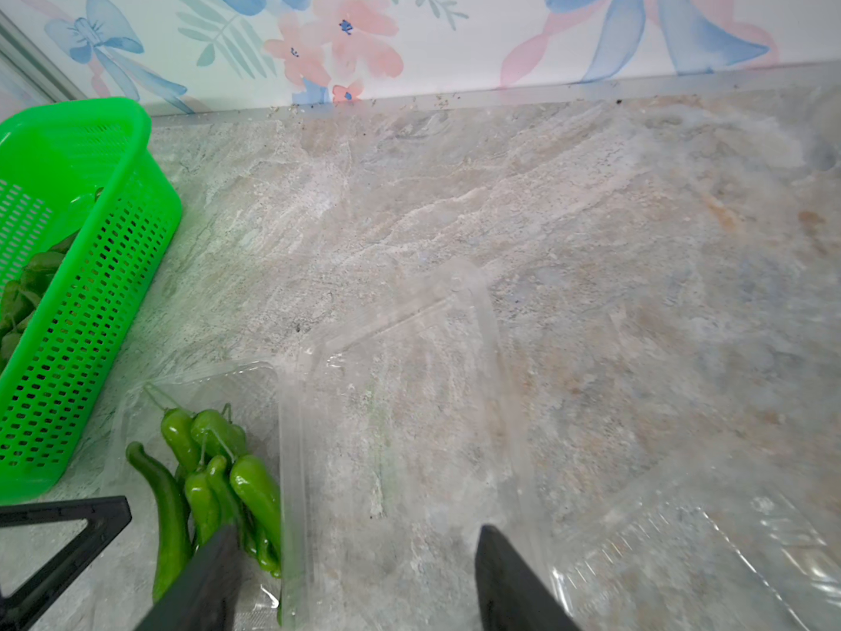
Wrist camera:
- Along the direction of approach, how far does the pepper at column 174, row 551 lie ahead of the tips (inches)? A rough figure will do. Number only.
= 4
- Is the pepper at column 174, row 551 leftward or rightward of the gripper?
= left
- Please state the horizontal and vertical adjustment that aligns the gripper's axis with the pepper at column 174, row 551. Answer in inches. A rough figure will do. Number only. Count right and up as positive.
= [-5, -6]
